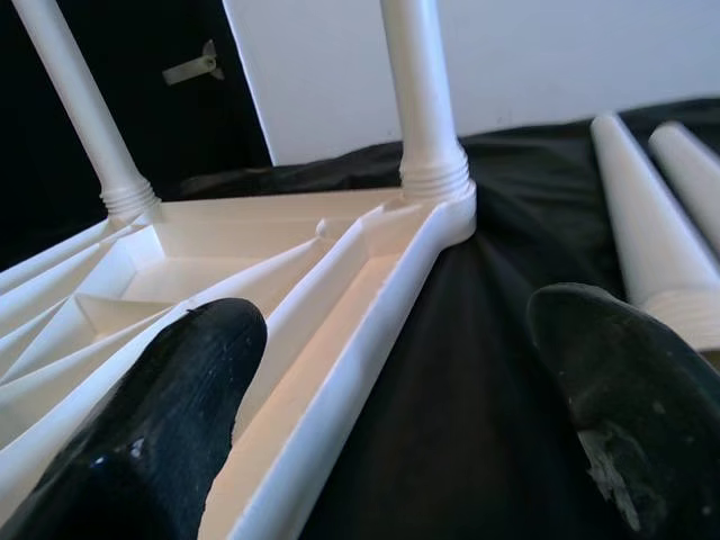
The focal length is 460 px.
Taking 420 millimeters as the threshold, is the point at (627,289) beyond it from the camera?
Answer:
No.
Is it the point at (578,361) or the point at (656,298) that's farther from the camera?
Answer:
The point at (656,298).
Give me the depth of the point at (185,73). [millimeters] A rough figure will do.
Answer:
782 millimeters.
Depth check: which is nearer the camera, the point at (491,226) or the point at (369,368)?
Answer:
The point at (369,368).
Distance from camera to the point at (206,397): does it exceed 30 millimeters?
Answer:
Yes.
need distance the point at (491,226) to the point at (656,298)
[millimeters] A rough figure will do.
Answer:
144 millimeters.
The point at (206,397) and the point at (578,361): distance in millimeters? A rough figure will do.
Answer:
64 millimeters.
